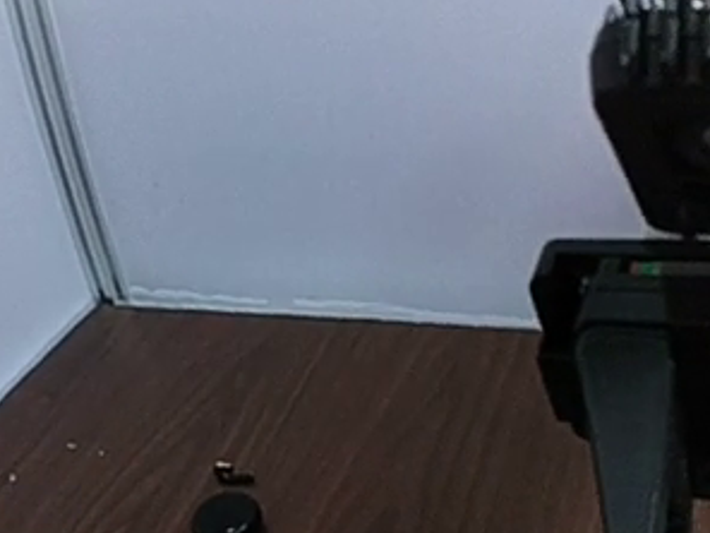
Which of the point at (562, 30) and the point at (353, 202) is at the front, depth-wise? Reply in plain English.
The closer one is the point at (562, 30).
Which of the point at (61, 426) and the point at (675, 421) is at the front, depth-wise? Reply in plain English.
The closer one is the point at (675, 421).
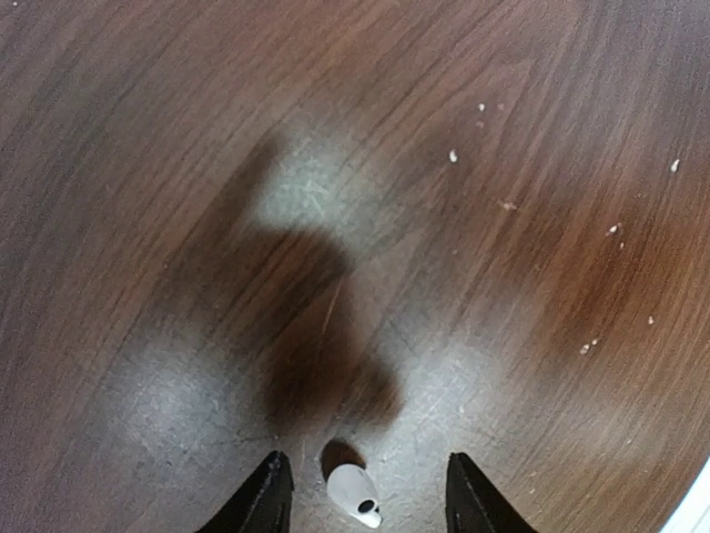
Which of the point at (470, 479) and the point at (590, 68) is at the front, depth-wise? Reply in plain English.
The closer one is the point at (470, 479).
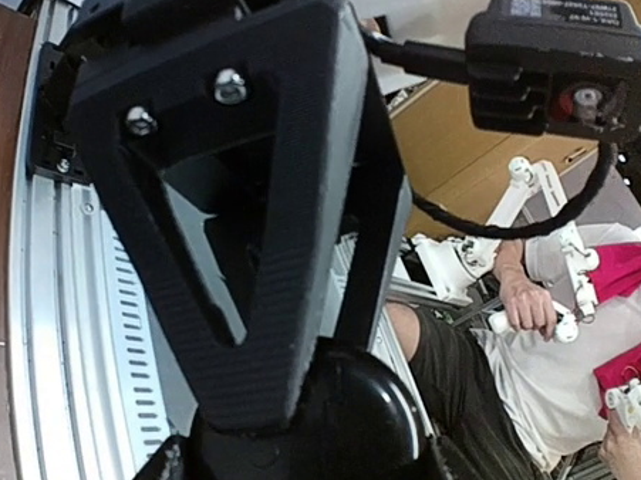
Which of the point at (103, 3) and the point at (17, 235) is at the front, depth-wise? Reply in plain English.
The closer one is the point at (103, 3).
